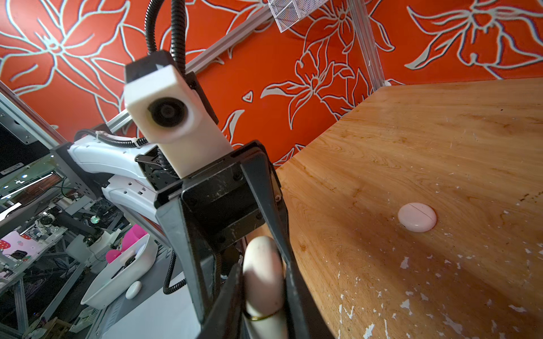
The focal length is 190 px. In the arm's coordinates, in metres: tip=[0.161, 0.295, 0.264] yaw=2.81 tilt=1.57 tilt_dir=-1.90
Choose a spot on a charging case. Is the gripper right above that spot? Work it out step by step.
Charging case: at (263, 264)
Going straight down, the gripper lands at: (266, 273)
Offset right in the picture ≈ 0.007 m
Offset up in the picture ≈ -0.008 m, after correcting for the viewing angle (in raw pixels, the point is above the landing spot)
Picture right, in the arm's axes = (cos(yaw), sin(yaw)) = (cos(2.81), sin(2.81)) = (-0.946, 0.326)
Picture up, in the arm's axes = (-sin(yaw), cos(yaw)) = (-0.326, -0.946)
Move = offset right × picture right + offset up × picture up = 0.007 × (-0.946, 0.326) + (-0.008) × (-0.326, -0.946) = (-0.004, 0.010) m
New position = tip + move = (0.161, 0.295) + (-0.004, 0.010) = (0.157, 0.305) m
Length of the move = √((-0.004)² + 0.010²) = 0.011 m
Lined up (within 0.02 m)? 0.011 < 0.02, so yes
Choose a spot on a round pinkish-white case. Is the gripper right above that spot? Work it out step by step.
Round pinkish-white case: at (417, 216)
Going straight down, the gripper lands at: (266, 273)
Offset right in the picture ≈ 0.146 m
Offset up in the picture ≈ 0.179 m
Picture right, in the arm's axes = (cos(yaw), sin(yaw)) = (cos(2.81), sin(2.81)) = (-0.946, 0.326)
Picture up, in the arm's axes = (-sin(yaw), cos(yaw)) = (-0.326, -0.946)
Move = offset right × picture right + offset up × picture up = 0.146 × (-0.946, 0.326) + 0.179 × (-0.326, -0.946) = (-0.196, -0.122) m
New position = tip + move = (0.161, 0.295) + (-0.196, -0.122) = (-0.035, 0.173) m
Length of the move = √((-0.196)² + (-0.122)²) = 0.231 m
Lined up (within 0.02 m)? 0.231 ≥ 0.02, so no
